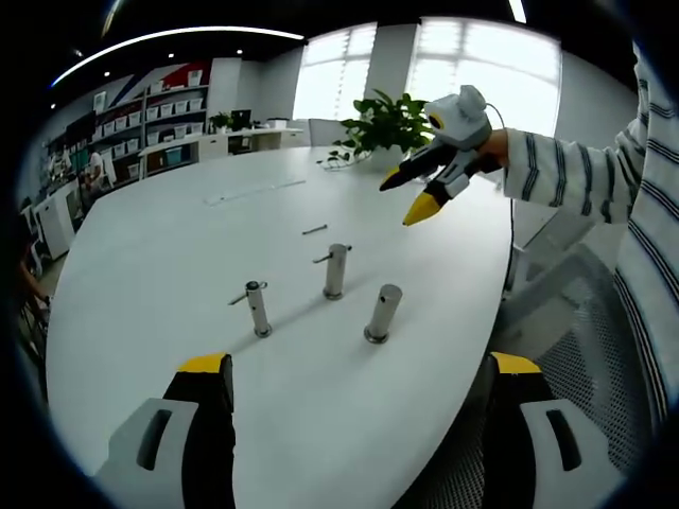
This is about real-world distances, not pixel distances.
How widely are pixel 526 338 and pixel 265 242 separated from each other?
1.361 feet

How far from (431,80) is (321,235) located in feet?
8.637

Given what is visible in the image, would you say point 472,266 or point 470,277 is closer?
point 470,277

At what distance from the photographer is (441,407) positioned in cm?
16.2

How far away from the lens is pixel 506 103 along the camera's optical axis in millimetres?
1439

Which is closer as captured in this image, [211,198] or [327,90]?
[211,198]

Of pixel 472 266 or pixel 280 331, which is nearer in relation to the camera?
pixel 280 331

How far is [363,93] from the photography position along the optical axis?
252.0 centimetres

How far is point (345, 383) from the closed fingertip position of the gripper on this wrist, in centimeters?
8.1

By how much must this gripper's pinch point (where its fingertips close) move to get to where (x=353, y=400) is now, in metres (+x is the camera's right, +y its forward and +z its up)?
(-0.004, 0.049, -0.061)

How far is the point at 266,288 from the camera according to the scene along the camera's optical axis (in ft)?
0.843

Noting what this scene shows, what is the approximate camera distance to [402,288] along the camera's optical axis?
0.967ft

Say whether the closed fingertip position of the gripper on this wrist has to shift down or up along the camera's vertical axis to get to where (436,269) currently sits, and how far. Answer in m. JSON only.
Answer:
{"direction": "up", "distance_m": 0.042}

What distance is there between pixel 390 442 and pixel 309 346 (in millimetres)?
119

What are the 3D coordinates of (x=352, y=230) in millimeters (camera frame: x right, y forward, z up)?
(-3, 408, 53)

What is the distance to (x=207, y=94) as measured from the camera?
3.007 meters

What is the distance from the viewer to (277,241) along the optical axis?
346mm

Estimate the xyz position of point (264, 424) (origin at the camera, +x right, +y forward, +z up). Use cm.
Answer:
(-7.1, 13.2, -13.1)

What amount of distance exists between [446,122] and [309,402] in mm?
323

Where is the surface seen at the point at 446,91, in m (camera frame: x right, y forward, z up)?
(1.006, 1.797, 1.842)

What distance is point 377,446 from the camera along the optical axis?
0.429 ft

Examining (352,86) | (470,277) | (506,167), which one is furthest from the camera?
(352,86)

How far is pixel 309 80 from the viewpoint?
300.5 cm

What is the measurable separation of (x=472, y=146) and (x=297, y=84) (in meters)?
4.525

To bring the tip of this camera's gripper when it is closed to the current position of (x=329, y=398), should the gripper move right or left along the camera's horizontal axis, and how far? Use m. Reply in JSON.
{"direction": "left", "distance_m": 0.025}

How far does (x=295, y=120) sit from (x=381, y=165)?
3687 mm

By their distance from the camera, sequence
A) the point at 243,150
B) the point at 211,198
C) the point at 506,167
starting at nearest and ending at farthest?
the point at 506,167 < the point at 211,198 < the point at 243,150
